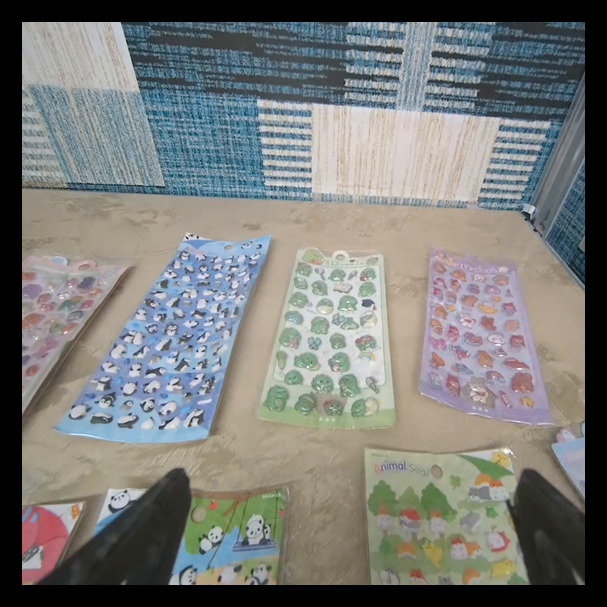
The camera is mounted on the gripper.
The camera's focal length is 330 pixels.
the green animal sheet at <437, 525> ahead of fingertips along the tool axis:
5.7 cm.
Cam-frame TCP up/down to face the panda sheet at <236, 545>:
Down.
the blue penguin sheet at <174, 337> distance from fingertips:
23.6 cm.
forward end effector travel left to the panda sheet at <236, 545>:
4.2 cm.
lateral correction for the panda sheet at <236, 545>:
Left.
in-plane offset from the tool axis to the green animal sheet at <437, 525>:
Right by 4.9 cm, down by 10.4 cm.
